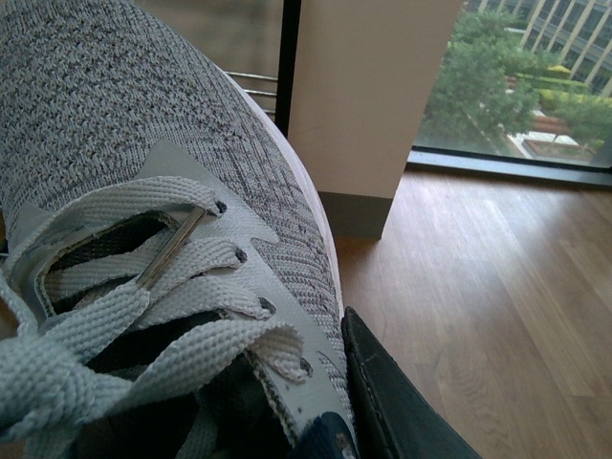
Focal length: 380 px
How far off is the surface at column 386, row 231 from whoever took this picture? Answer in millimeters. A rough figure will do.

929 mm

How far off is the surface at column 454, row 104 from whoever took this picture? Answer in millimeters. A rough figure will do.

1210 mm

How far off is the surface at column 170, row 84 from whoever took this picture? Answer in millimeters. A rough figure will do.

100 mm

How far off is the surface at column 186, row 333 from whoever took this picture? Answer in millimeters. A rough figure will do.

63 mm

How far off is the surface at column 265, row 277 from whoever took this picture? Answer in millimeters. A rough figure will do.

78 mm

